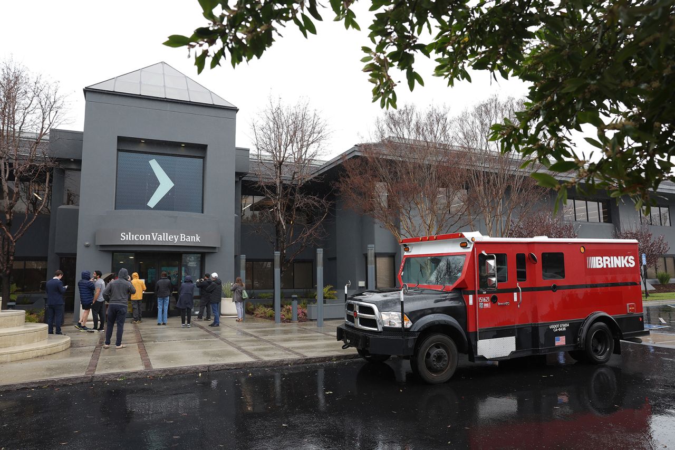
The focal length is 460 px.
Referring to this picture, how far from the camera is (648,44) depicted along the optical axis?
3182 millimetres

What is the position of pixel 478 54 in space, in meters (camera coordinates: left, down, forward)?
(-1.54, -1.86, 5.00)

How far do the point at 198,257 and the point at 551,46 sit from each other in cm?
1774

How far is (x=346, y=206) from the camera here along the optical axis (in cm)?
2312

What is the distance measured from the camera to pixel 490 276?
811 cm

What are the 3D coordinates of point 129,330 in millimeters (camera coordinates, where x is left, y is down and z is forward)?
(6667, 3380, 14711)

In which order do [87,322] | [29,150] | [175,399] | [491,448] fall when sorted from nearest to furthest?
[491,448], [175,399], [87,322], [29,150]

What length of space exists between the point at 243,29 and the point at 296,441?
166 inches

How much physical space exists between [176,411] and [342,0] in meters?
5.54

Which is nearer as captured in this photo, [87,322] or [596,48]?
[596,48]

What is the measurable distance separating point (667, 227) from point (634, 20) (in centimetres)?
4218

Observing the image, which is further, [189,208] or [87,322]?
[189,208]

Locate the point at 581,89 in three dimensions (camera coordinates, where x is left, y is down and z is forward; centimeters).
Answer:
(-181, -100, 340)

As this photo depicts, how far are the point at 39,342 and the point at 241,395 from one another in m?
6.32

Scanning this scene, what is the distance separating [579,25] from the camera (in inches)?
166

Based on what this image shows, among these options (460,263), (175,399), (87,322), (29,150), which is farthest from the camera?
(29,150)

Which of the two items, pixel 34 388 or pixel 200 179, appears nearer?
pixel 34 388

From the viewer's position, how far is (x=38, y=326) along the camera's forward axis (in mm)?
11078

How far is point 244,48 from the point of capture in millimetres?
3613

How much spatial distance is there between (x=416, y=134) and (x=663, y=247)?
81.1 feet

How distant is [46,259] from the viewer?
23031 millimetres

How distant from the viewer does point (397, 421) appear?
5.82 metres

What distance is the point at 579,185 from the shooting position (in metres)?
3.42
